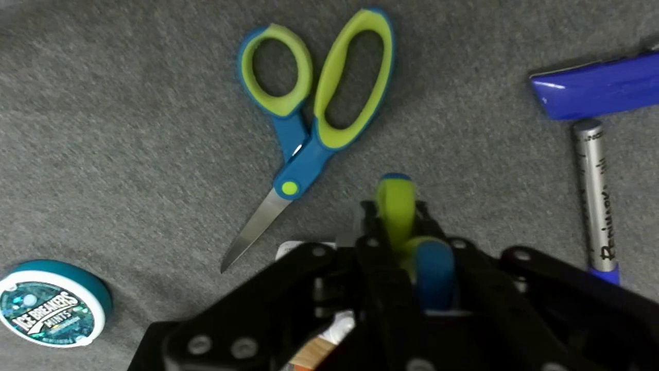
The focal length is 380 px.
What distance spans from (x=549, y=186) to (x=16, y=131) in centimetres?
35.0

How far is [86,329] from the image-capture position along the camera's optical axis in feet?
0.977

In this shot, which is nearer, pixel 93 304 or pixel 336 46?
pixel 336 46

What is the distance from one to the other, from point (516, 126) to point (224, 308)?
215 mm

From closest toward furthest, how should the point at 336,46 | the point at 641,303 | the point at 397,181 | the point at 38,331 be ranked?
the point at 641,303, the point at 397,181, the point at 336,46, the point at 38,331

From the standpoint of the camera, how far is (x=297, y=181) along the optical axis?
242 millimetres

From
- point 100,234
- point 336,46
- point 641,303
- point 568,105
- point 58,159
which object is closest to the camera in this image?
point 641,303

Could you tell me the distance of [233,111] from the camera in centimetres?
23.1

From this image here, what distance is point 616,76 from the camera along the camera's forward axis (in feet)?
0.700

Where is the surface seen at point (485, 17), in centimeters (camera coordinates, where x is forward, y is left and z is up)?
(20.6, -8.5, 9.2)

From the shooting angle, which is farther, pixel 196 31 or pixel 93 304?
pixel 93 304

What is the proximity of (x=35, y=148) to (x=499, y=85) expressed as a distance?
0.292m

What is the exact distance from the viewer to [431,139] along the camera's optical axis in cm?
24.1

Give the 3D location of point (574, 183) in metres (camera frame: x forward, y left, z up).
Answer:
(0.259, -0.169, 0.003)

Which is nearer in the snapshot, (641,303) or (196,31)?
(641,303)

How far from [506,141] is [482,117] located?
0.025 meters

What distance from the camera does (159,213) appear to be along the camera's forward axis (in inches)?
10.48

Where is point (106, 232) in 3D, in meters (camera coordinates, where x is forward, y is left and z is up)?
(0.275, 0.162, -0.033)

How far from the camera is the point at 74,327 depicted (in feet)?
0.973

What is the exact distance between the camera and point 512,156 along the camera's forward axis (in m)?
0.248

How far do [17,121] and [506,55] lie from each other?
0.296 metres

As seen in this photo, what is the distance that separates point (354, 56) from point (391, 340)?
17.4cm

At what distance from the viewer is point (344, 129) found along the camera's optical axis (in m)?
0.228
